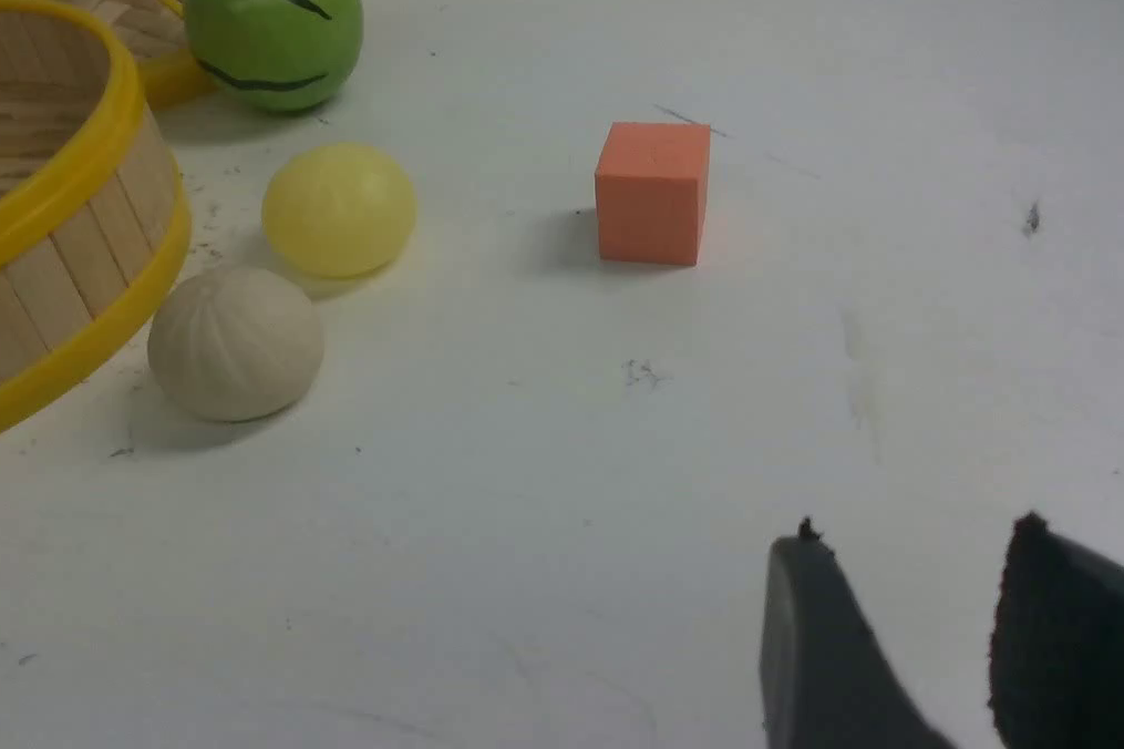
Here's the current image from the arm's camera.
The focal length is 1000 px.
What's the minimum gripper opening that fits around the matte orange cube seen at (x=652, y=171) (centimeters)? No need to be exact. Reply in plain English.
The physical width of the matte orange cube seen at (x=652, y=171) comes out to 4 cm.

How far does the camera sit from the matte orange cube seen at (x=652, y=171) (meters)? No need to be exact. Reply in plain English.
The matte orange cube seen at (x=652, y=171) sits 0.33 m from the camera.

